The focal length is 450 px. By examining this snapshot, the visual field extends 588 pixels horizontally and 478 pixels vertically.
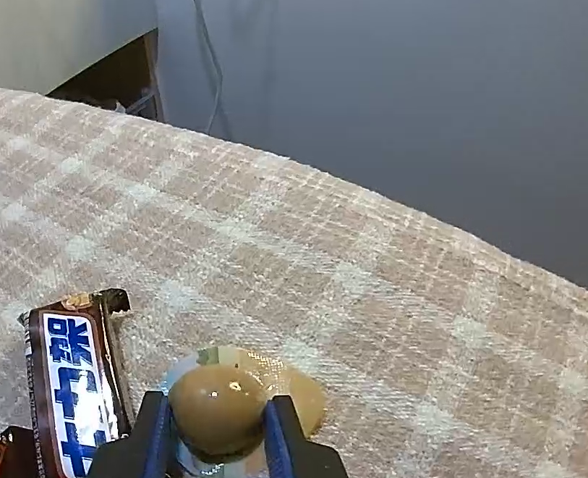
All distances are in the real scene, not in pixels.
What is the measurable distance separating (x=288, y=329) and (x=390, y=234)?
0.06 m

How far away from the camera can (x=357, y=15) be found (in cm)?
53.2

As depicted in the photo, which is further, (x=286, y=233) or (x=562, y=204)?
(x=562, y=204)

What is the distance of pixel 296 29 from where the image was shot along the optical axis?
1.915 ft

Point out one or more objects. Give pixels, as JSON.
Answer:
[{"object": "clear pack", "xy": [305, 400]}]

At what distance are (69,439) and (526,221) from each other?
0.64 metres

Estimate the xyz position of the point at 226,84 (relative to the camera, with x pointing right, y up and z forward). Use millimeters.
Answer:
(-102, 257, 704)

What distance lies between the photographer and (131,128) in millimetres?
228

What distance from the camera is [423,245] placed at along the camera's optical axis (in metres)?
0.18

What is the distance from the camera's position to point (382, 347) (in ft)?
0.47

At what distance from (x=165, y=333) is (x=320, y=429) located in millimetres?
60

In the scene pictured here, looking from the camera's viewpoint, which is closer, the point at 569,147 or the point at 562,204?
the point at 569,147

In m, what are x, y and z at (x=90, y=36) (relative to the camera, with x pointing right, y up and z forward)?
(-0.278, 0.306, 0.556)

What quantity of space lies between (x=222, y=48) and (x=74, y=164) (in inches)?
20.70

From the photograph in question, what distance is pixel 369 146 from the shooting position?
65.7 centimetres

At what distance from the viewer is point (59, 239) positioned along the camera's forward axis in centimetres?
16.9

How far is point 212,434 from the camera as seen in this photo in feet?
0.35

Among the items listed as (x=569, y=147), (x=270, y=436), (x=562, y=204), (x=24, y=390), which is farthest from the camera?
(x=562, y=204)
